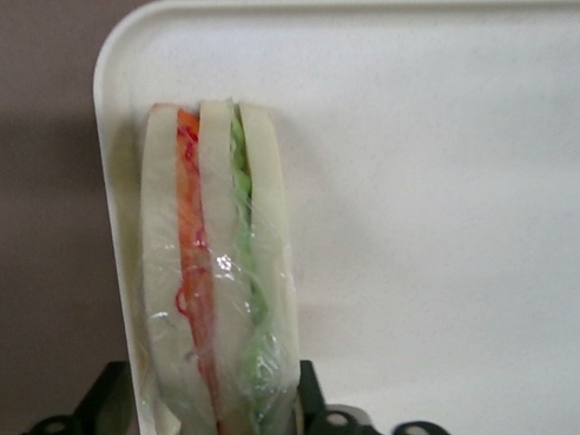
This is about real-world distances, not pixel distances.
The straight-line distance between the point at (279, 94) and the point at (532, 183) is 5 inches.
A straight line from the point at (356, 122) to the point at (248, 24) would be 2 inches long.
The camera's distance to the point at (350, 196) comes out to 8 inches.
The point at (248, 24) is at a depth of 7 inches.
